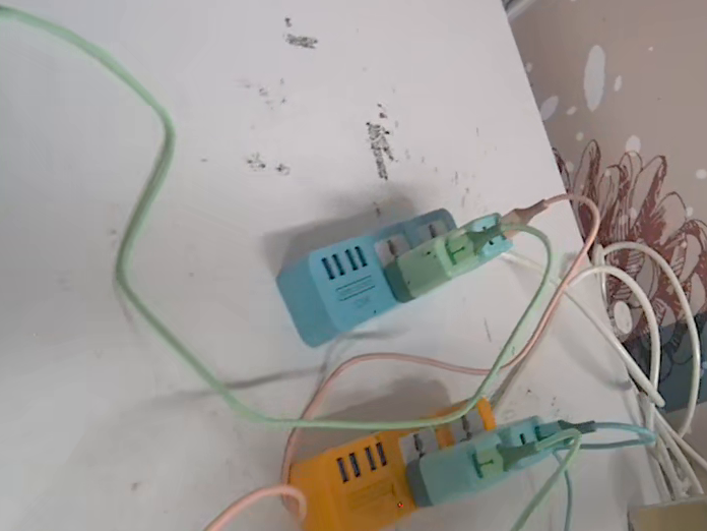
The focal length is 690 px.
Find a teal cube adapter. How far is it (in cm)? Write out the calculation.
Position in the image: (333, 288)
Edges: (356, 237), (391, 306)
Span in pixels = sqrt((391 - 356)**2 + (306 - 237)**2) = 77 px
Actual span ~ 4.7 cm
Depth = focal length * actual span / span in pixels = 690 * 4.7 / 77 = 42.1 cm
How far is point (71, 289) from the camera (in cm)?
32.8
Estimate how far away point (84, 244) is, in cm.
34.0
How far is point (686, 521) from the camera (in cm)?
58.6
